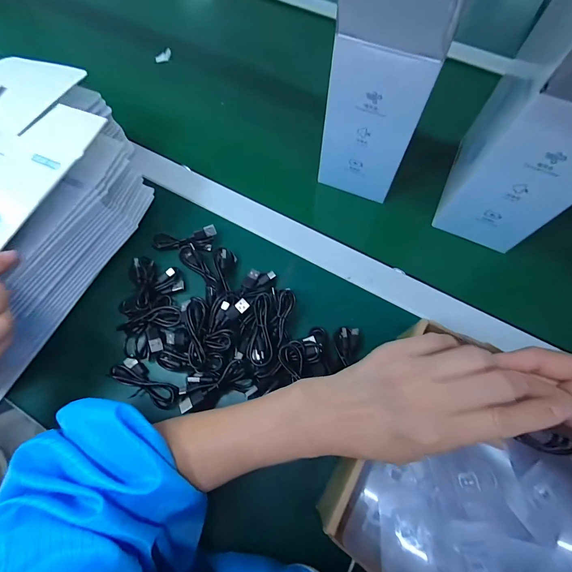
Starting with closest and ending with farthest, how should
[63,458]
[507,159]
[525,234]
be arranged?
1. [63,458]
2. [507,159]
3. [525,234]

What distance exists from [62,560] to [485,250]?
49.2 cm

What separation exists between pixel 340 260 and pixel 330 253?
16 millimetres

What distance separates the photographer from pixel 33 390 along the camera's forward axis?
33.5 centimetres

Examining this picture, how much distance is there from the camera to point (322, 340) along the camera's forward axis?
0.34m

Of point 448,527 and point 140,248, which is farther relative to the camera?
point 140,248

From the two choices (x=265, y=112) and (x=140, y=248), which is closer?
(x=140, y=248)

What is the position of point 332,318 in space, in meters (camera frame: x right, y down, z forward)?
(0.053, 0.037, 0.363)

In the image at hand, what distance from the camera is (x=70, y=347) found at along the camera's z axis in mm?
351

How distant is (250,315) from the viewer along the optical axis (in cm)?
34.7

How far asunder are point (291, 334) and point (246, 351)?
2.11 inches

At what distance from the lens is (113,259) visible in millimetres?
381

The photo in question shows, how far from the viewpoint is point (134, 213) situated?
39.2cm

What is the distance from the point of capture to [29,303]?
1.036 feet

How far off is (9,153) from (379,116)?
0.36m

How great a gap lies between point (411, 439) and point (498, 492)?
120mm

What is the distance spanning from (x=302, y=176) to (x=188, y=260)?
0.21 meters

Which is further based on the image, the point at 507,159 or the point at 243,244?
the point at 243,244

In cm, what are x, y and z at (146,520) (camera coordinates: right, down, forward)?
(-9.6, 16.1, 21.7)

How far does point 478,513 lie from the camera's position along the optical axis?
0.24 m

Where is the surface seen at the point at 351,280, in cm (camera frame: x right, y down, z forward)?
(7.9, -0.6, 38.0)

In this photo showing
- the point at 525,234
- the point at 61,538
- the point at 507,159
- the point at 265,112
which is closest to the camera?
the point at 61,538

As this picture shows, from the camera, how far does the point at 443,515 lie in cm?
24.9
